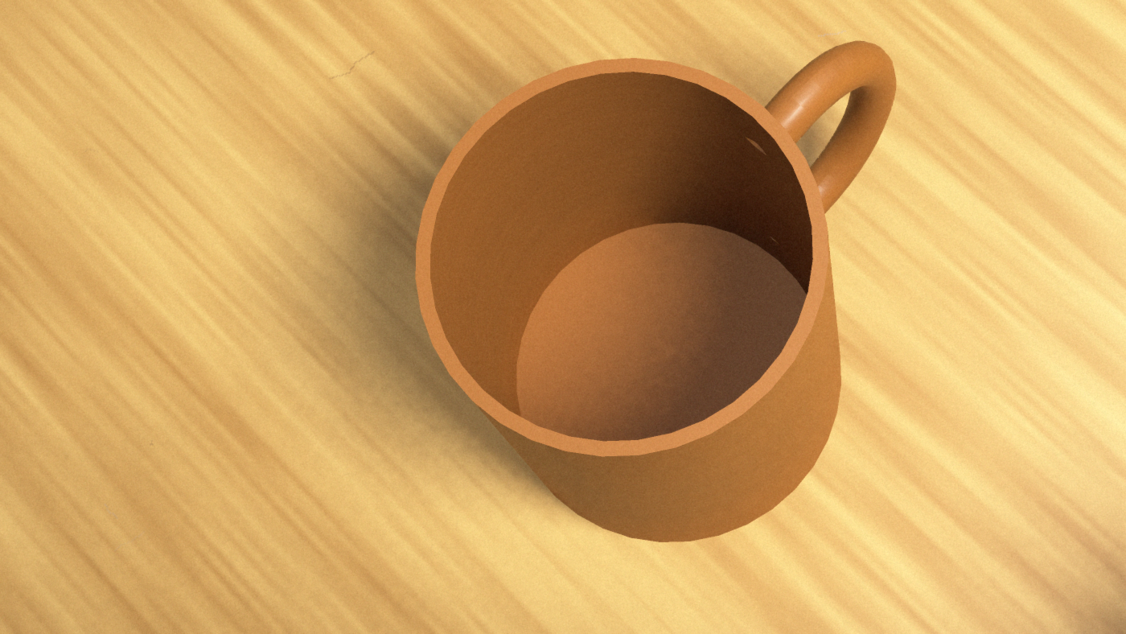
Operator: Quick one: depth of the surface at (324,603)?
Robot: 0.503 m.
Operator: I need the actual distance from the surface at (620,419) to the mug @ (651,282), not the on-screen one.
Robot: 0.035 m.
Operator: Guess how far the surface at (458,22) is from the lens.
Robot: 0.539 m.
